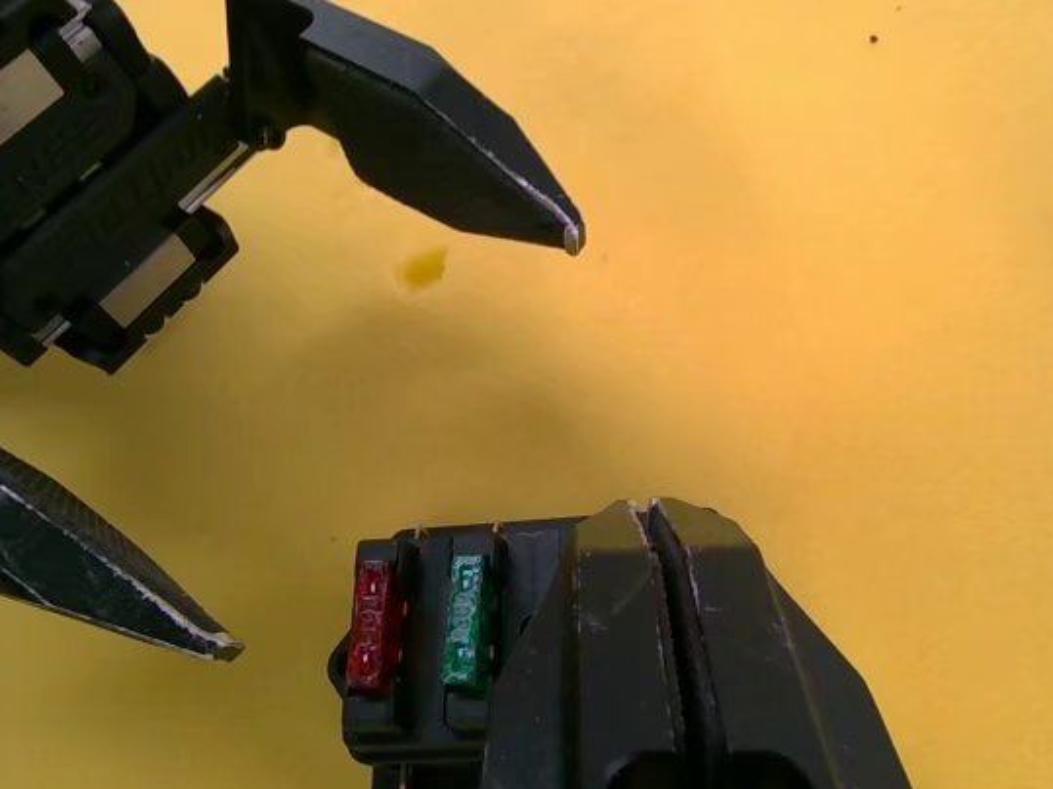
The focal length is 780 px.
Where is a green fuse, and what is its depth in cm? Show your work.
Pixel: (467, 641)
Endpoints: (465, 688), (471, 555)
Size in pixels = sqrt((471 - 465)^2 + (688 - 555)^2) = 133 px
Real size: about 2.1 cm
Distance = focal length * real size / size in pixels = 780 * 2.1 / 133 = 12.3 cm
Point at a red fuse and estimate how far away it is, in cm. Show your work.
Pixel: (376, 647)
Endpoints: (370, 694), (385, 561)
Size in pixels = sqrt((385 - 370)^2 + (694 - 561)^2) = 134 px
Real size: about 2.1 cm
Distance = focal length * real size / size in pixels = 780 * 2.1 / 134 = 12.2 cm
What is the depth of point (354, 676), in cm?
11.7
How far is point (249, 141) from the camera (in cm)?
15.2
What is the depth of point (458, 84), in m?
0.122
